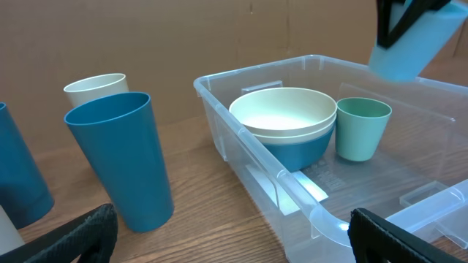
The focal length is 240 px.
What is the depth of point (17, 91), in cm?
47.0
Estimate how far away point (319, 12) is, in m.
0.620
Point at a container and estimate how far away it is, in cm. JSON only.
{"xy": [408, 185], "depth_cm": 33.1}
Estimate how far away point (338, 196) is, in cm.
32.7
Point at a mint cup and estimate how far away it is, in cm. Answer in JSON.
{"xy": [355, 125], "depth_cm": 34.2}
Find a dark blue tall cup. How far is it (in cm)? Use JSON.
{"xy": [111, 123], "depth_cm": 22.9}
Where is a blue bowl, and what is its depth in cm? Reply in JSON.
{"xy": [296, 155], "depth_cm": 34.0}
